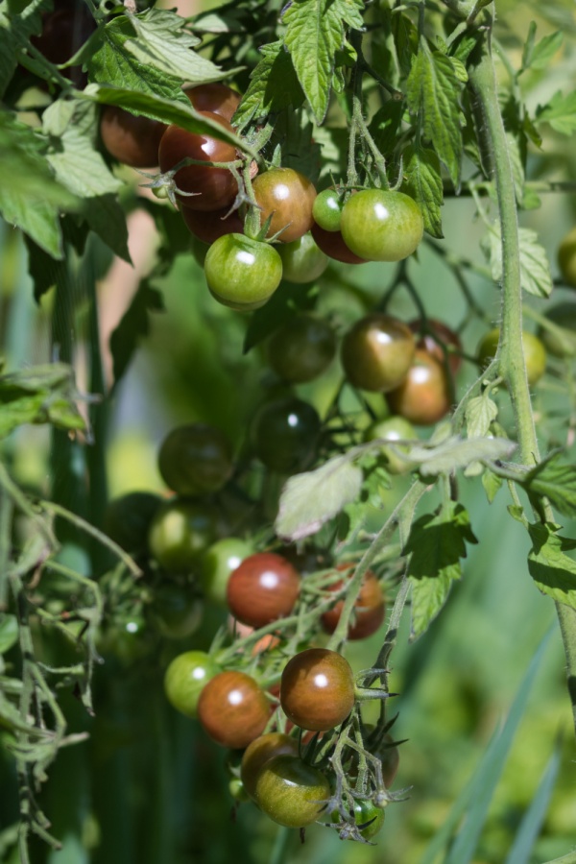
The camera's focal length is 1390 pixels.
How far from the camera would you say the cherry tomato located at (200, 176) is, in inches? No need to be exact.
18
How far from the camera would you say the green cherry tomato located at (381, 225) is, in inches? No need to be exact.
17
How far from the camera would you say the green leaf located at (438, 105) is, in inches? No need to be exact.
17
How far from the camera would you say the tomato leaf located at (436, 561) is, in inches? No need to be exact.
18
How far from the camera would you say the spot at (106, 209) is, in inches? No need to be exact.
20
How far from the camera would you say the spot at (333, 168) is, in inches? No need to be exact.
21
